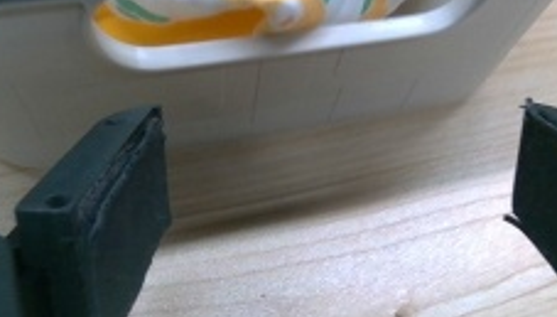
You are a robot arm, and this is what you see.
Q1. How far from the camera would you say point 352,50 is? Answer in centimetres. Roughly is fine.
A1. 13

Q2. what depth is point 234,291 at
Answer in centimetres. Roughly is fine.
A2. 15

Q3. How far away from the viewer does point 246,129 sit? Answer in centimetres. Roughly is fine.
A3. 16

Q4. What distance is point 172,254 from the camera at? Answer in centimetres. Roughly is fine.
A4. 15

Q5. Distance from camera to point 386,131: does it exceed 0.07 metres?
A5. Yes.

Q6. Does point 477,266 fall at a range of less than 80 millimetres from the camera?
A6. No.

